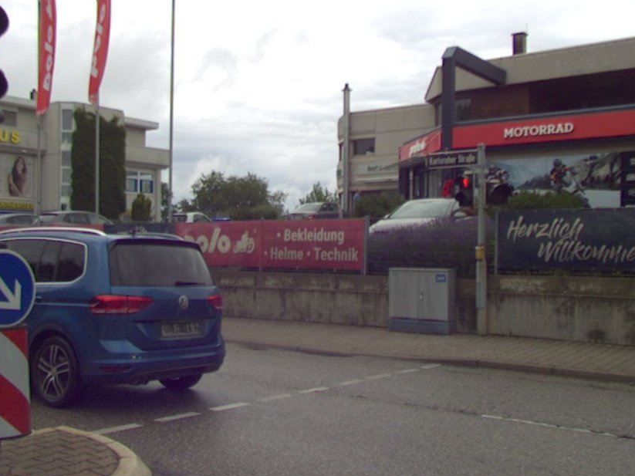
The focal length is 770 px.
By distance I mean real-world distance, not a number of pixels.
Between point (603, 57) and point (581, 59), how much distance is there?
0.91 m

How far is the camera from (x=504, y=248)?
43.0 ft

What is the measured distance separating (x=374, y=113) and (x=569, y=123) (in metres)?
15.0

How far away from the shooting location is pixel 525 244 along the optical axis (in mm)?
12897

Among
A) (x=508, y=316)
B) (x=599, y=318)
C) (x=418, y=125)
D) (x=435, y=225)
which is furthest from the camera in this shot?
(x=418, y=125)

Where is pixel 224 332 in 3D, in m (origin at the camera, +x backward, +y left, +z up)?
(-6.48, 0.79, -0.78)

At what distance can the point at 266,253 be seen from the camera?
51.9 feet

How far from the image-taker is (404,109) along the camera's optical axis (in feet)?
135

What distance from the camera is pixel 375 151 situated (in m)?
42.1

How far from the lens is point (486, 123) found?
1200 inches

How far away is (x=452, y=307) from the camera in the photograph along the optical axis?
43.2 feet

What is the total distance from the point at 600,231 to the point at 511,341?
6.95 ft

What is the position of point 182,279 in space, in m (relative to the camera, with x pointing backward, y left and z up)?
(-6.31, 1.12, -0.34)

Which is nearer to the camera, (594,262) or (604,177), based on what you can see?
(594,262)

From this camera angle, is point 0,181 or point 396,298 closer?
point 396,298

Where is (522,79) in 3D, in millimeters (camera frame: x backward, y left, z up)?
(-35478, -9097, 6900)

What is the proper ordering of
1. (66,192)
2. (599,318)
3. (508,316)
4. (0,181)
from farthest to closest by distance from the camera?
(66,192), (0,181), (508,316), (599,318)

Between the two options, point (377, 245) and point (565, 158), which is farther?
point (565, 158)

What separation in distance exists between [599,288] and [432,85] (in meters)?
27.6

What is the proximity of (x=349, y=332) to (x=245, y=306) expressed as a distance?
7.41m

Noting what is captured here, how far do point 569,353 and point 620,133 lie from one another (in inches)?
726

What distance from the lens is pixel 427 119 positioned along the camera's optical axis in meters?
40.3

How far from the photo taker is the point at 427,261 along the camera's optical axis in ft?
45.7
